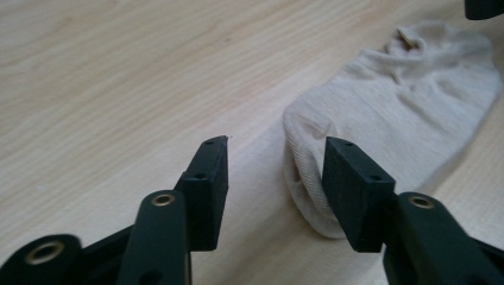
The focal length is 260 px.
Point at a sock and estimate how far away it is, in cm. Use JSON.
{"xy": [404, 102], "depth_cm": 16.8}
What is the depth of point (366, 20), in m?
0.222
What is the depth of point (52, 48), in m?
0.206
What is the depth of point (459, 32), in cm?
19.8
